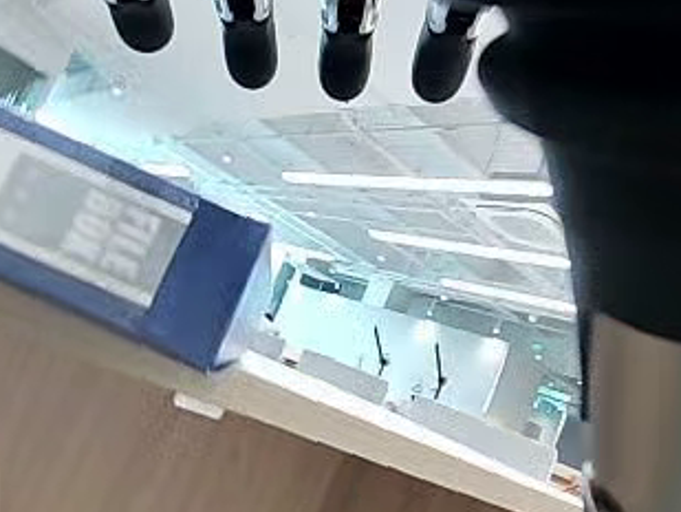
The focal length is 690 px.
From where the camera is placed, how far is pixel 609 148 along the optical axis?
0.06 m

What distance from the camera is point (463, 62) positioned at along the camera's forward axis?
183 mm

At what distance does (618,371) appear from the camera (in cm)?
7.7

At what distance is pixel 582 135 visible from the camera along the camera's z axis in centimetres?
6.3

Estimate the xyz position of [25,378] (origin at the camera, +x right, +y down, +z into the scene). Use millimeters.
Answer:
(-223, 86, 473)

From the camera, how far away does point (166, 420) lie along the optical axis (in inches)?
21.83

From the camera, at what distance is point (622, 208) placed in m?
0.07

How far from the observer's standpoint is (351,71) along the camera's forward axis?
0.19 m

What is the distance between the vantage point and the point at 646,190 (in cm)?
6.3

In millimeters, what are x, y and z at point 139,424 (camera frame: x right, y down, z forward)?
(-161, 134, 540)

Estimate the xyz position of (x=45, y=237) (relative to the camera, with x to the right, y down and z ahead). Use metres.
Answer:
(-0.063, -0.004, 0.143)

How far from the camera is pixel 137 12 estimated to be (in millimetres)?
156
